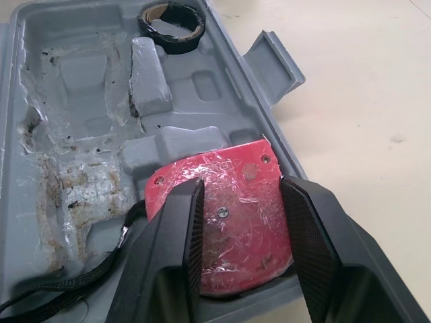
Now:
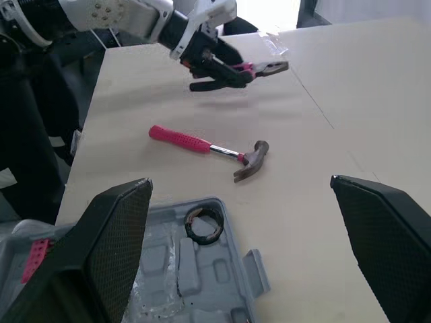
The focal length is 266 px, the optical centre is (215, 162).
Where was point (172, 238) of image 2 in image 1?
[117, 49]
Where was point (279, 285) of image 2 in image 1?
[303, 103]
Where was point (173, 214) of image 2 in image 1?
[118, 15]
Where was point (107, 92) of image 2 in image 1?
out of view
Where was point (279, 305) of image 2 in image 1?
[308, 127]
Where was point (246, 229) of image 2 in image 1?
[241, 40]
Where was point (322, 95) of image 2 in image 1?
out of view
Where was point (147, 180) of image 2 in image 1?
on the gripper
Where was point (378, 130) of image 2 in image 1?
out of view
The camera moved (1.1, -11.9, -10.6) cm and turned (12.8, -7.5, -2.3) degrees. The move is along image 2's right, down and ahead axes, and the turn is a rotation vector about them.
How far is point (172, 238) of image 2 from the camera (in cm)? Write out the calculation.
Match in image 1: (117, 49)
Lens distortion: small
Corrected for the turn = (117, 49) rotated by (-12.8, 7.5, 2.3) degrees = (163, 114)
Parallax in y = 114 − 238 = -124 px
Pixels from centre = 114 − 162 = -48 px
Depth = (focal length × move down − pixels from centre × move ahead) ÷ parallax = (266 × (-11.9) − (-48) × (-10.6)) ÷ (-124) = (-3165.4 − 508.8) ÷ (-124) = -3674.2 ÷ (-124) = 29.6 cm
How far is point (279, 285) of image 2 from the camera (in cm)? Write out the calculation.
Match in image 1: (303, 103)
Lens distortion: small
Corrected for the turn = (303, 103) rotated by (-12.8, 7.5, 2.3) degrees = (342, 166)
Parallax in y = 166 − 285 = -119 px
Pixels from centre = 166 − 162 = 4 px
Depth = (focal length × move down − pixels from centre × move ahead) ÷ parallax = (266 × (-11.9) − 4 × (-10.6)) ÷ (-119) = (-3165.4 − (-42.4)) ÷ (-119) = -3123 ÷ (-119) = 26.2 cm
